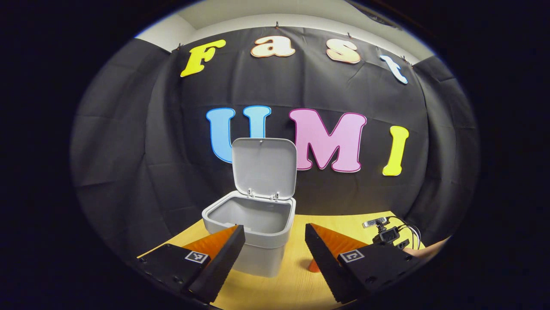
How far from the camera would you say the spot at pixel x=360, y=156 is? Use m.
0.569 m
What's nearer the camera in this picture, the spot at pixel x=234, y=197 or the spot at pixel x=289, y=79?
The spot at pixel x=234, y=197
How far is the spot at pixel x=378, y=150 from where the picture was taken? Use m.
0.538 m
